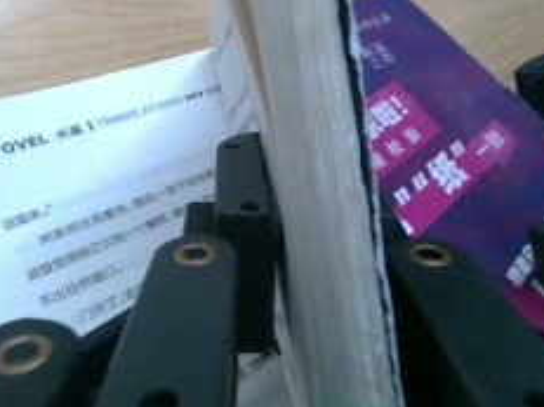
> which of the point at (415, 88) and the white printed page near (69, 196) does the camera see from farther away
The point at (415, 88).
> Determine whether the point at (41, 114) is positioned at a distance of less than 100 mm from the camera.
No.
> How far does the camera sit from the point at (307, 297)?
Around 71 mm.
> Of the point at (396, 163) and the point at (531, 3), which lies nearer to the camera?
The point at (396, 163).
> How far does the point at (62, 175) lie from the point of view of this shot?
Around 131 mm.
